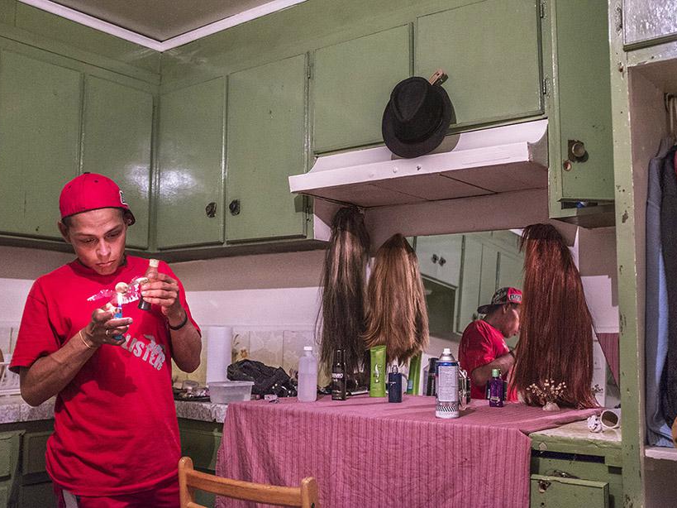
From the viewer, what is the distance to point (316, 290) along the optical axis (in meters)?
3.48

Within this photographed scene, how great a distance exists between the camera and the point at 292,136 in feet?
10.5

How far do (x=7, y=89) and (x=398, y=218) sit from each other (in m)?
1.95

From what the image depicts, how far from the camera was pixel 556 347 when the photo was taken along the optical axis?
261 cm

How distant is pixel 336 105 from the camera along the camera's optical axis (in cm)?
305

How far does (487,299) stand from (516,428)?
0.91m

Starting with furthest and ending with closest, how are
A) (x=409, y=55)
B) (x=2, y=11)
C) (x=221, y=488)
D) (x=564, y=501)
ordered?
(x=2, y=11)
(x=409, y=55)
(x=564, y=501)
(x=221, y=488)

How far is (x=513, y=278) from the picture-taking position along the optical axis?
2.81m

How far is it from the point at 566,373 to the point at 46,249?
8.98 ft

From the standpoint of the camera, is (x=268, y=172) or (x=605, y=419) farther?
(x=268, y=172)

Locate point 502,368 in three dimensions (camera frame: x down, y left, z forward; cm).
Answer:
(46, -66, 278)

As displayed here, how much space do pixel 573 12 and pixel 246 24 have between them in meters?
1.68

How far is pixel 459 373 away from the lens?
2.43 meters

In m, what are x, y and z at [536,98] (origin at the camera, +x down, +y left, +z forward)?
(-0.56, -0.71, 2.50)

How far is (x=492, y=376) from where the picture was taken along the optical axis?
2.70m

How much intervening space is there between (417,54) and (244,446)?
5.58 feet

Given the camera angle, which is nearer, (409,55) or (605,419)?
(605,419)

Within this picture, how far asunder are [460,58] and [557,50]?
390 millimetres

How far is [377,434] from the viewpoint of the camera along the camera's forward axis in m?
2.30

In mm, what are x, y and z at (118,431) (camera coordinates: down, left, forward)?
(560, 695, 2176)

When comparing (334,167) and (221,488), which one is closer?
(221,488)

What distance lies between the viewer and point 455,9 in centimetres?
273

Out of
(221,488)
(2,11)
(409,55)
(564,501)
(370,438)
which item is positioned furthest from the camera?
(2,11)
